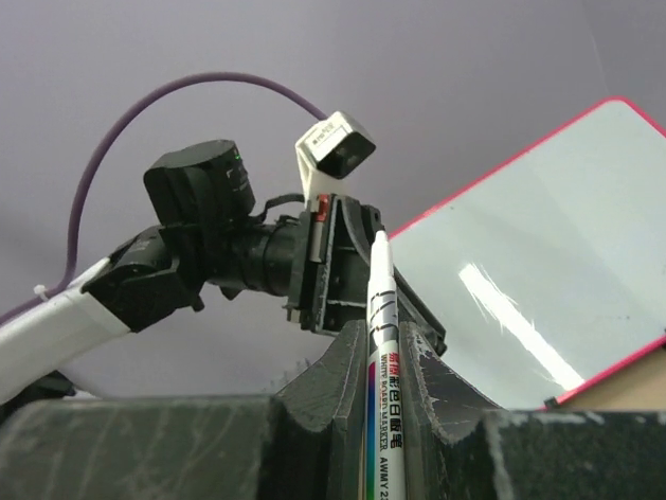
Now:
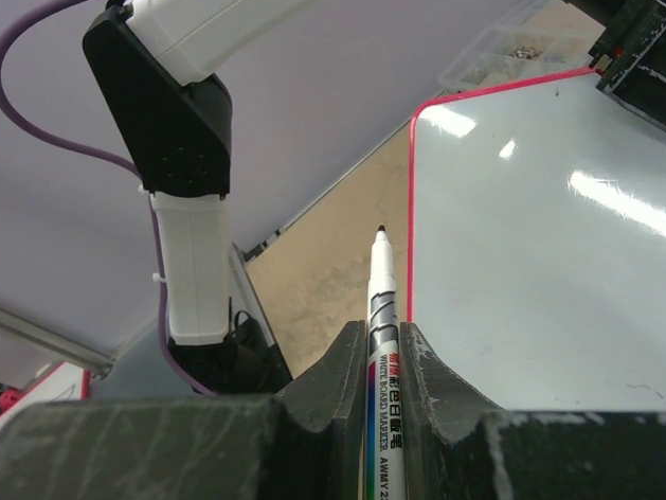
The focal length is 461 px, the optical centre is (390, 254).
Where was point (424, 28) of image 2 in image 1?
hidden
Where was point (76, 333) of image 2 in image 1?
hidden
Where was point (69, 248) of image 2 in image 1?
[163, 350]
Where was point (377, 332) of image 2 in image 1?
moved
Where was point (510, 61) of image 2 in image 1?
hidden
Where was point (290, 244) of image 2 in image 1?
hidden
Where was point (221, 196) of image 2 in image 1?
moved
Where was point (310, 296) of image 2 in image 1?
hidden
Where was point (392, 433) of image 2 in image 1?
moved
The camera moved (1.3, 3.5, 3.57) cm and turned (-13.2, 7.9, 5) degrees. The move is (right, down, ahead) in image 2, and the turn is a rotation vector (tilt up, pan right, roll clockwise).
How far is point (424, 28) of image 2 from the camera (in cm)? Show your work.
In image 1: hidden, so can't triangulate
Depth ≈ 76.3 cm
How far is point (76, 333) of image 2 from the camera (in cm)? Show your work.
In image 1: hidden, so can't triangulate
Depth ≈ 77.1 cm
